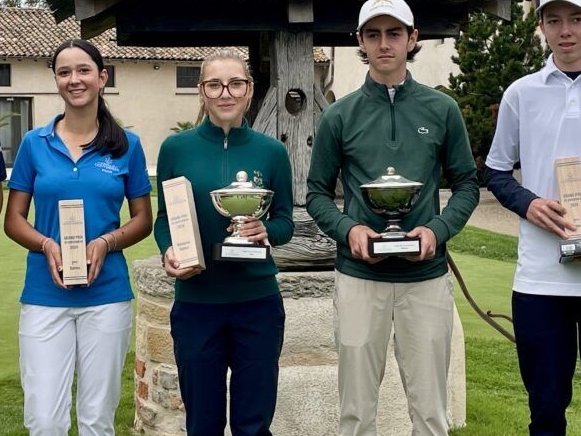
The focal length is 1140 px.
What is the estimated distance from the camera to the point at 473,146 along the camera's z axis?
68.6 feet

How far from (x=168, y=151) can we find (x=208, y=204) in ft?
0.83

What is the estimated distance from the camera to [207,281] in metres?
4.11

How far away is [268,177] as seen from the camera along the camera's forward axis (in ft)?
13.7

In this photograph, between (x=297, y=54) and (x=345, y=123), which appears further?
(x=297, y=54)

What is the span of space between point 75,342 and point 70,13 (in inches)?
84.3

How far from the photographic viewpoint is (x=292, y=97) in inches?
231

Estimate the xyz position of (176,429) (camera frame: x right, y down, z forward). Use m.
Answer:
(-0.61, 1.12, 6.09)

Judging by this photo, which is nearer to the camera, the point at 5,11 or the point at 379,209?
the point at 379,209

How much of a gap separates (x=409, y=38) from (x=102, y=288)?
58.1 inches

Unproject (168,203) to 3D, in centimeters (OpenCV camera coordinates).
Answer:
(-42, -5, 399)

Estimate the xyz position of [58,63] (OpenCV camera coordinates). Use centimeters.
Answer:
(-84, -56, 415)

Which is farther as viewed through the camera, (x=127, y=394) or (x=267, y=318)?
(x=127, y=394)

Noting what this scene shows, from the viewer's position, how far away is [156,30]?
18.4 ft

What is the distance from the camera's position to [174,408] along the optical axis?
604 cm

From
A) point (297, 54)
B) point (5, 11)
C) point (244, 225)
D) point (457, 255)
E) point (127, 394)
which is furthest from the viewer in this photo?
point (5, 11)

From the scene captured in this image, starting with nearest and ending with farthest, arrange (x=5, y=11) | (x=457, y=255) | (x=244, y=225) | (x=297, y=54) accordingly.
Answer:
1. (x=244, y=225)
2. (x=297, y=54)
3. (x=457, y=255)
4. (x=5, y=11)

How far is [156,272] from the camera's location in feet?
19.3

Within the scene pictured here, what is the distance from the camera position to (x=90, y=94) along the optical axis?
4157 mm

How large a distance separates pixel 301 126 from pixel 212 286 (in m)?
1.99

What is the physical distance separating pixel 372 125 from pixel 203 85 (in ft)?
2.09

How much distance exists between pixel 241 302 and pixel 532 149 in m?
1.19

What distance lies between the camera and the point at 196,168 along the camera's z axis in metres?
4.17
